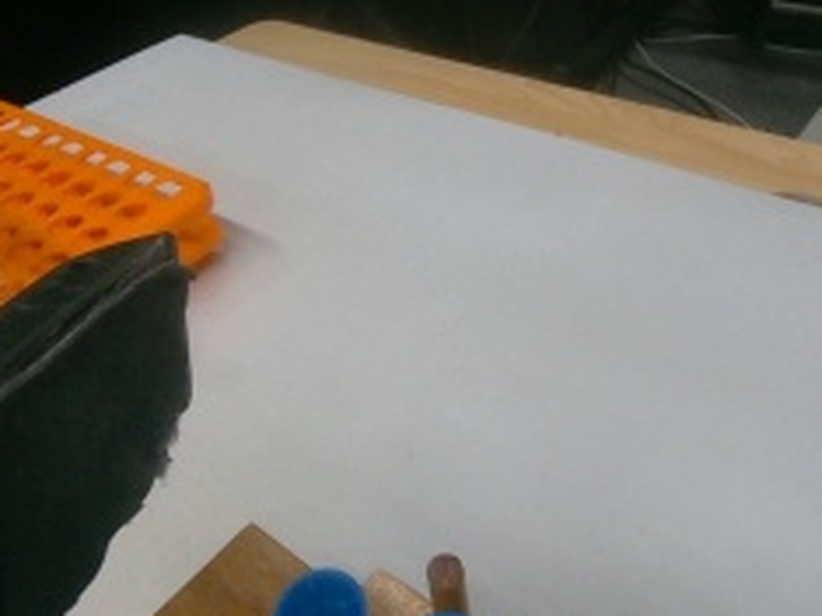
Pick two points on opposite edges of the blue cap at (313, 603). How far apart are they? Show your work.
Real size ≈ 1.5 cm
Edges: (278, 603), (365, 603)
Size in the image = 365 - 278 = 87 px
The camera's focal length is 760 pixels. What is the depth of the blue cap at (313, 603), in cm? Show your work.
Distance from the camera = focal length * real size / size in the image = 760 * 1.5 / 87 = 13.1 cm
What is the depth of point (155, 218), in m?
0.375
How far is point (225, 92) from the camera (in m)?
0.590
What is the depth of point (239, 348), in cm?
36.4
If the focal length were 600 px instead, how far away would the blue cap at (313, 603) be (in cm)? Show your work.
Distance from the camera = focal length * real size / size in the image = 600 * 1.5 / 87 = 10.3 cm
